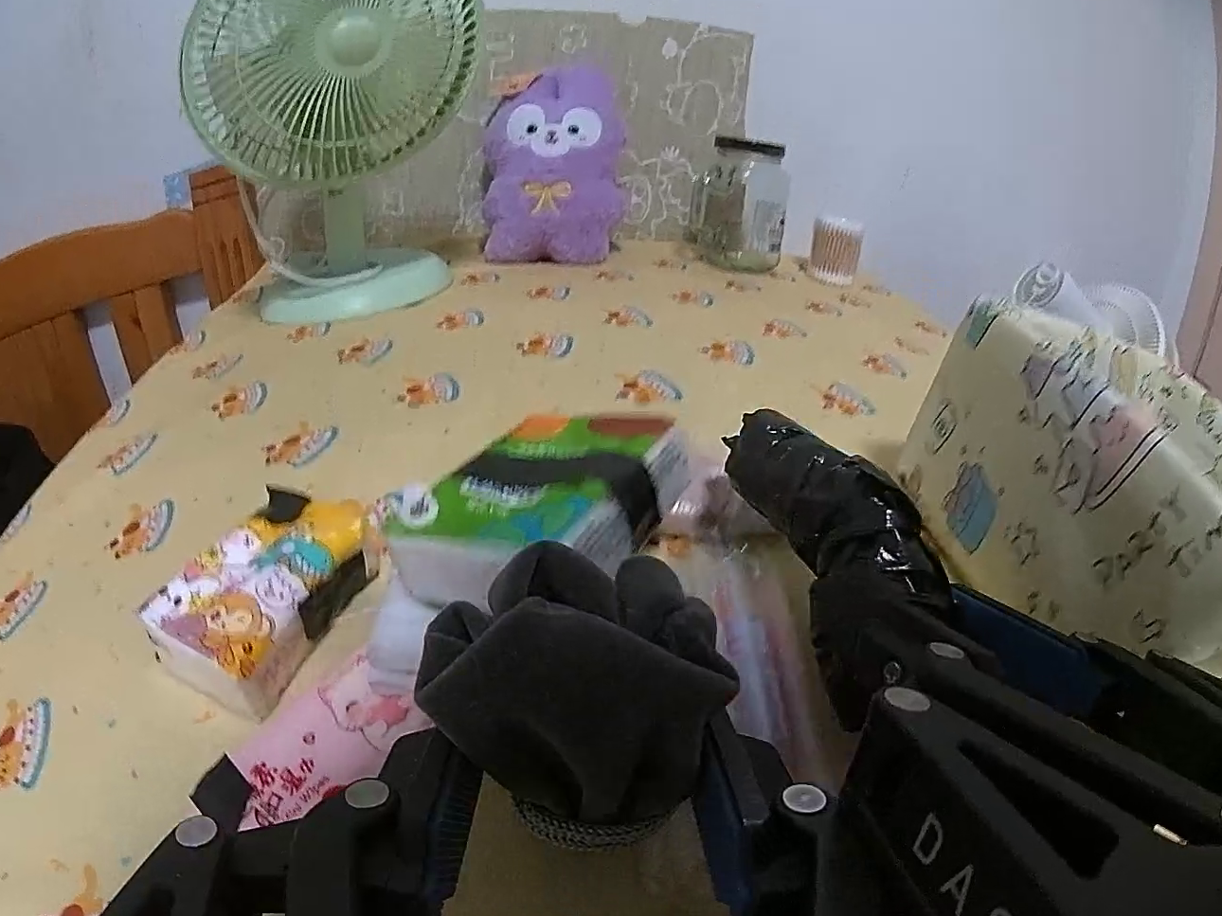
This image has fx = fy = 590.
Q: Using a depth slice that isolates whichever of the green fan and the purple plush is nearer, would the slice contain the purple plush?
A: No.
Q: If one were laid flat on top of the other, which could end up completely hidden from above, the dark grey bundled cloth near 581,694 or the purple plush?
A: The dark grey bundled cloth.
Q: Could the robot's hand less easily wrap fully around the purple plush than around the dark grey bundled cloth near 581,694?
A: Yes.
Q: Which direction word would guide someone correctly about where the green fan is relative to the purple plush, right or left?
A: Left.
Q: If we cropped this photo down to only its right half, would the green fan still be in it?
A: No.
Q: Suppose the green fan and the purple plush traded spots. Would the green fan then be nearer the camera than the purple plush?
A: No.
